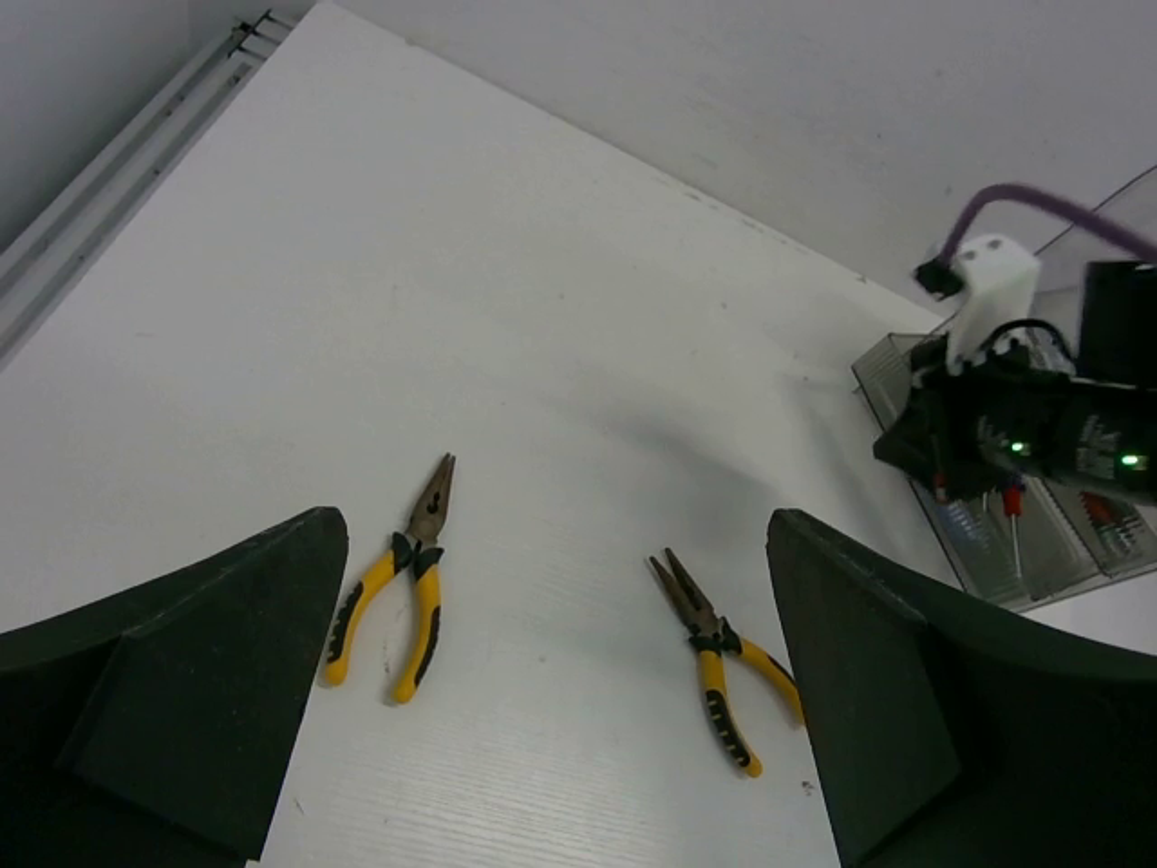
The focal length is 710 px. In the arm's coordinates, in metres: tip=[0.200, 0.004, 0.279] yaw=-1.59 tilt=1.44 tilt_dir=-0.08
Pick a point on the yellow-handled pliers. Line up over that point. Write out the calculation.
Yellow-handled pliers: pixel (713, 637)
Going straight down, the gripper lands at: (365, 731)
Gap right in the image ≈ 0.225 m
Gap up in the image ≈ 0.074 m
Image right, in the arm's axes = (cos(yaw), sin(yaw)) = (cos(-1.59), sin(-1.59)) = (-0.019, -1.000)
Image up, in the arm's axes = (-sin(yaw), cos(yaw)) = (1.000, -0.019)
Move = gap right × image right + gap up × image up = 0.225 × (-0.019, -1.000) + 0.074 × (1.000, -0.019) = (0.070, -0.226) m
Target = tip + move = (0.200, 0.004) + (0.070, -0.226) = (0.270, -0.222) m
Length of the move = √(0.070² + (-0.226)²) = 0.237 m
Lined up before the move (within 0.02 m)? 0.237 ≥ 0.02, so no
